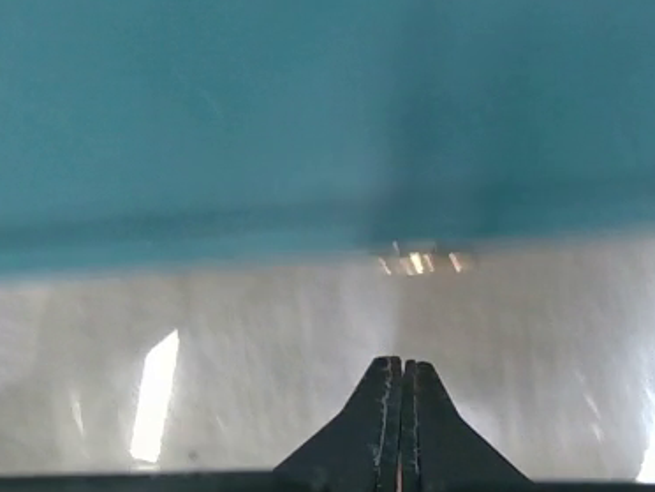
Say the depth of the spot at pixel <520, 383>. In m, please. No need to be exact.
0.28 metres

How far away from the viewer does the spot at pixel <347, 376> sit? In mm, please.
302 millimetres

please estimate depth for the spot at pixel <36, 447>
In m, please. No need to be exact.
0.34 metres

